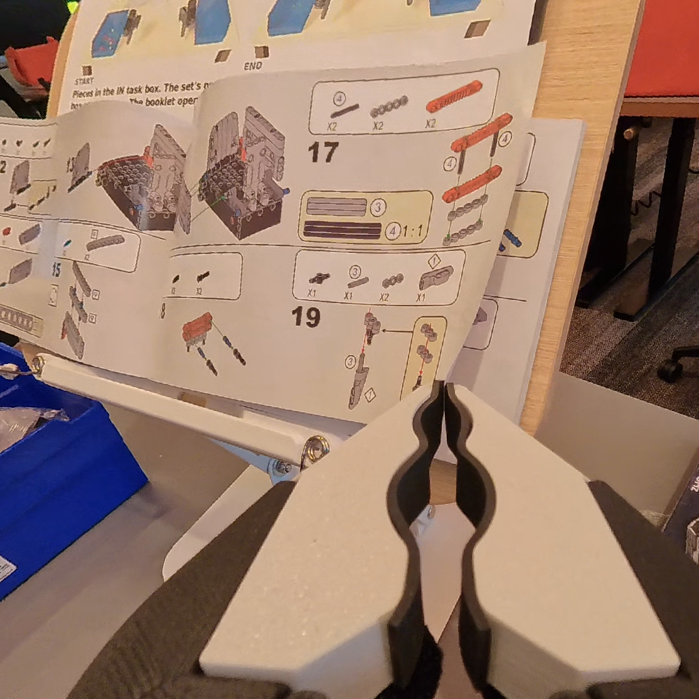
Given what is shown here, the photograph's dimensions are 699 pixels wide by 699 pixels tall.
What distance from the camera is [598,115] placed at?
0.176 m

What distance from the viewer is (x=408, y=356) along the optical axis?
0.179 m

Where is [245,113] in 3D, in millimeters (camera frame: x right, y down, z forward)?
(-40, -98, 253)

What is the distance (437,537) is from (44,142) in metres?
0.337

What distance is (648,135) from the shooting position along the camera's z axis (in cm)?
316.8

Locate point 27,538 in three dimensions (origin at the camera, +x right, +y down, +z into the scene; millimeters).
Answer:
(-237, 149, 420)

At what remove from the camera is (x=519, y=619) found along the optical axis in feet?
0.199

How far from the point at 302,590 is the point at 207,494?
1.347 ft

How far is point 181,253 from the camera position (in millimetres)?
262

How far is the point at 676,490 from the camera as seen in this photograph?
31.8 cm

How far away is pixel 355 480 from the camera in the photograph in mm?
93

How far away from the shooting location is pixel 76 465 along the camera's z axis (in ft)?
1.421

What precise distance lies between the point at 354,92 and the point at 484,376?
12.9cm

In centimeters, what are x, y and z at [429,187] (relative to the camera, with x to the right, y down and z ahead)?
(3.2, -5.6, 19.3)

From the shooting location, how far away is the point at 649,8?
1212 mm

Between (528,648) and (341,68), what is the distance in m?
0.233
